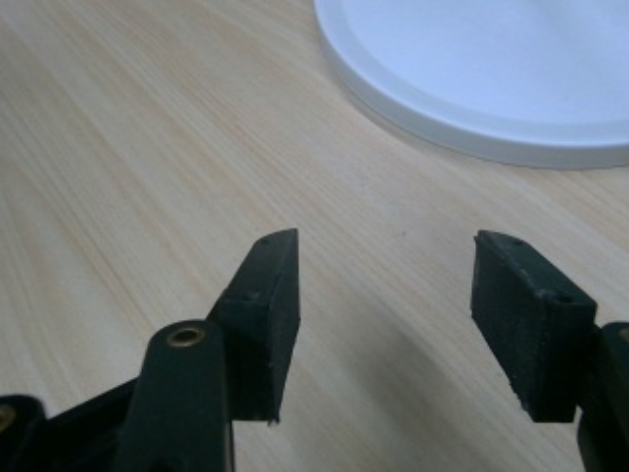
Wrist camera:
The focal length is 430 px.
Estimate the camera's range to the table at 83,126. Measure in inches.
roughly 7.8 in
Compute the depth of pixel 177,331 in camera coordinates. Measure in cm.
roughly 6.9 cm
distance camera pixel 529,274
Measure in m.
roughly 0.073 m
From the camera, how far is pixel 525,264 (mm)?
roughly 77 mm
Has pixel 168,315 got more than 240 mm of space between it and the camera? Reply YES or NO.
NO
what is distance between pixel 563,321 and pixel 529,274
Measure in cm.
roughly 1.1 cm
